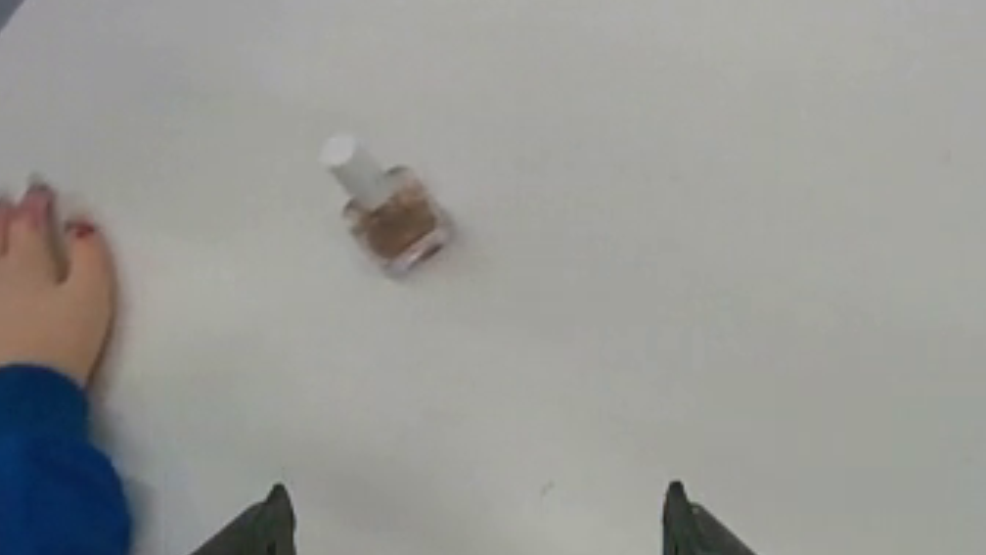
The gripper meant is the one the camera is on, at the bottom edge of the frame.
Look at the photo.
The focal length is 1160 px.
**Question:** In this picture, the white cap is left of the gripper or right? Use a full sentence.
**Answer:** To center on the white cap, the arm must translate left.

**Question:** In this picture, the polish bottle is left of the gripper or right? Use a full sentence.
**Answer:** To center on the polish bottle, the arm must translate left.

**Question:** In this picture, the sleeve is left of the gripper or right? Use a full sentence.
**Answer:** To center on the sleeve, the arm must translate left.

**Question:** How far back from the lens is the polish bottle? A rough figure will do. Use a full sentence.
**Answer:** The range from the camera to the polish bottle is 19 inches.

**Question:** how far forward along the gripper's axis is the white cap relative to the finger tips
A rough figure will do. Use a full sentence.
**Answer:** The along-axis distance from the fingertips to the white cap works out to 11 inches.

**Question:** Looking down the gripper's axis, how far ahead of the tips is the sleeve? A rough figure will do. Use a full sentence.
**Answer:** To be level with the sleeve, the gripper must still advance 6 inches.

